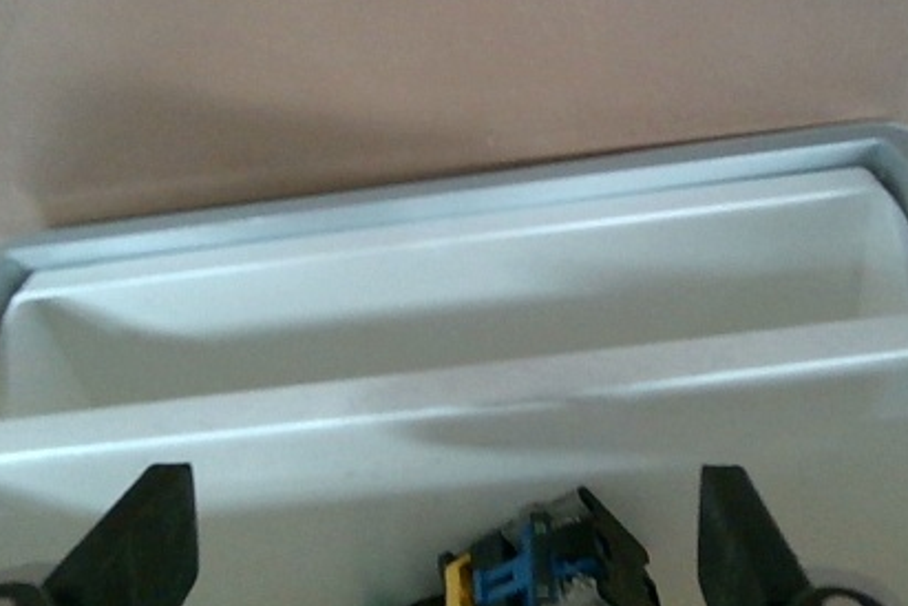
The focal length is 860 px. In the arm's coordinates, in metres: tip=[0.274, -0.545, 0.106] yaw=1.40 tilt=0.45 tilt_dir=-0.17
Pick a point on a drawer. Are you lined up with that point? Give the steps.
Drawer: pixel (454, 403)
Where the gripper would land: (452, 427)
Gap right in the image ≈ 0.001 m
Gap up in the image ≈ 0.006 m
Image right, in the arm's axes = (cos(yaw), sin(yaw)) = (cos(1.40), sin(1.40)) = (0.170, 0.985)
Image up, in the arm's axes = (-sin(yaw), cos(yaw)) = (-0.985, 0.170)
Move = gap right × image right + gap up × image up = 0.001 × (0.170, 0.985) + 0.006 × (-0.985, 0.170) = (-0.006, 0.002) m
Target = tip + move = (0.274, -0.545) + (-0.006, 0.002) = (0.268, -0.543) m
Distance to move = √((-0.006)² + 0.002²) = 0.006 m
Lined up (within 0.02 m)? 0.006 < 0.02, so yes
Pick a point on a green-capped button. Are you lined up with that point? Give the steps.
Green-capped button: pixel (526, 598)
Where the gripper would land: (452, 427)
Gap right in the image ≈ 0.015 m
Gap up in the image ≈ -0.041 m
Image right, in the arm's axes = (cos(yaw), sin(yaw)) = (cos(1.40), sin(1.40)) = (0.170, 0.985)
Image up, in the arm's axes = (-sin(yaw), cos(yaw)) = (-0.985, 0.170)
Move = gap right × image right + gap up × image up = 0.015 × (0.170, 0.985) + (-0.041) × (-0.985, 0.170) = (0.043, 0.008) m
Target = tip + move = (0.274, -0.545) + (0.043, 0.008) = (0.317, -0.537) m
Distance to move = √(0.043² + 0.008²) = 0.044 m
Lined up (within 0.02 m)? 0.044 ≥ 0.02, so no
